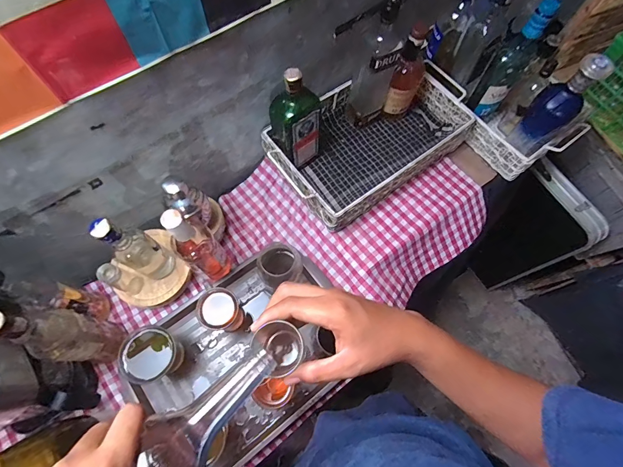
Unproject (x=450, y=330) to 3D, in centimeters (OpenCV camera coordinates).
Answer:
(54.9, 38.3, 135.5)

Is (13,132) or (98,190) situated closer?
(13,132)

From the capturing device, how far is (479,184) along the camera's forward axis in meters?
0.77

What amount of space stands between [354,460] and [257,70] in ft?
1.90

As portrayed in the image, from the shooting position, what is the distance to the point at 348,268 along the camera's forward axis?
27.86 inches

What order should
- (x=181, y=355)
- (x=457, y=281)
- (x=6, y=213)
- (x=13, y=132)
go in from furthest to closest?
1. (x=457, y=281)
2. (x=181, y=355)
3. (x=6, y=213)
4. (x=13, y=132)

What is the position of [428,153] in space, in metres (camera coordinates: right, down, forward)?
(0.248, -0.170, 0.730)

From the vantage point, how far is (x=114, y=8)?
38.6cm

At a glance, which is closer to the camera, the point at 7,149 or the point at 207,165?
the point at 7,149

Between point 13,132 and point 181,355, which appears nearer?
point 13,132

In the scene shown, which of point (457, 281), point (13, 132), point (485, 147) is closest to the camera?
point (13, 132)

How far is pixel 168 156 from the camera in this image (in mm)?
612

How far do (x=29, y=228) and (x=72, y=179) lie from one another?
4.22 inches

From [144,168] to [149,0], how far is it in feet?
0.90

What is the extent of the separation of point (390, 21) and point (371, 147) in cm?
27.1

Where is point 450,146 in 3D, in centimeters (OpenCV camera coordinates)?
(31.0, -19.3, 76.4)

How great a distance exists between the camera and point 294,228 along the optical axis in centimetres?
75.6

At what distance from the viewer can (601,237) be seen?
929 millimetres

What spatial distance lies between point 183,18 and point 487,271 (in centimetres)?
135.4

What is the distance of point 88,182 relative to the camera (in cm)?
55.1

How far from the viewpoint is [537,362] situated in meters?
1.33

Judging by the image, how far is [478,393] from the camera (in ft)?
1.11

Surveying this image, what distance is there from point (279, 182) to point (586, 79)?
0.59 metres
